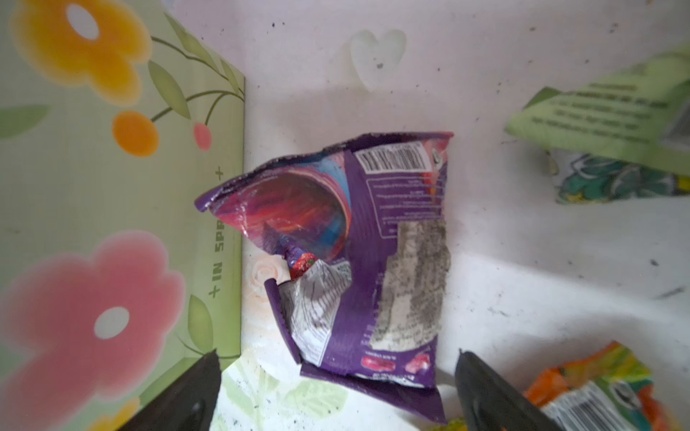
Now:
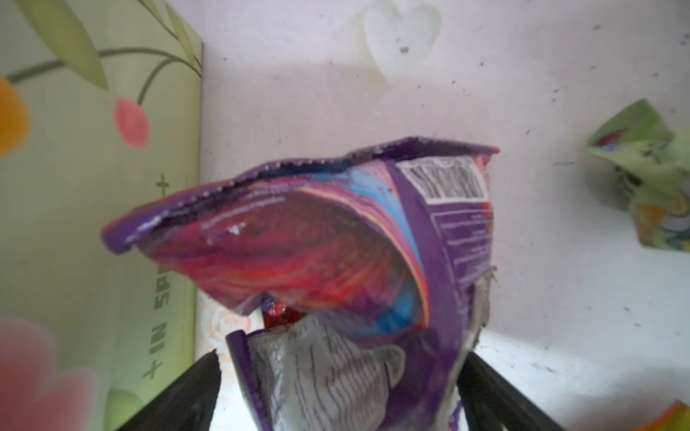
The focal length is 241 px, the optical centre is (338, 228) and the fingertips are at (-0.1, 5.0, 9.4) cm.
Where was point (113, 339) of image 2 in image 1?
[193, 262]
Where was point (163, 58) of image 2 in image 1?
[219, 94]
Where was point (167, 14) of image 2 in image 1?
[221, 64]
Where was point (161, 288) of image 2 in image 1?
[218, 239]
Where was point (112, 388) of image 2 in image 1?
[192, 294]
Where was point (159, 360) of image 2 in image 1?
[217, 287]
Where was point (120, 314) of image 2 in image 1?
[197, 248]
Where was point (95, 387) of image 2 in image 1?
[184, 288]
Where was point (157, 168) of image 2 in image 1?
[216, 163]
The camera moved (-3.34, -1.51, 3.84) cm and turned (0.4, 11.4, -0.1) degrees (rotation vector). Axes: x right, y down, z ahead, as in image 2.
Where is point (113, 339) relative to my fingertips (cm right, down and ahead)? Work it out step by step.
In image 1: (193, 262)
Lens distortion: small
Without the rotation = (193, 262) rotated by (-0.4, -11.4, 0.1) degrees = (117, 269)
Parallax in y = 269 - 339 = -70 px
Pixels from centre = 269 - 228 = 41 px
Depth = (focal length × move down - pixels from centre × move ahead) / parallax = (241 × (-1.51) - 41 × 3.84) / (-70) = (-363.91 - 157.44) / (-70) = -521.35 / (-70) = 7.4 cm
Right of the camera ≈ -7.0 cm
Down from the camera ≈ 3.2 cm
From the fingertips = (right, down, depth) - fingertips = (-7.0, 3.2, 7.4) - (-0.1, 5.0, 9.4) = (-6.9, -1.8, -2.0) cm
Between the fingers? no
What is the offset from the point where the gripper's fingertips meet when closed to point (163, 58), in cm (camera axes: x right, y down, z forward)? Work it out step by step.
In image 1: (219, 94)
Lens distortion: small, but non-square pixels can throw off triangulation
Depth by eye ≈ 9.3 cm
Right of the camera ≈ -6.7 cm
Down from the camera ≈ -6.1 cm
From the fingertips = (right, down, depth) - fingertips = (-6.7, -6.1, 9.3) - (-0.1, 5.0, 9.4) = (-6.6, -11.1, -0.1) cm
Between the fingers? no
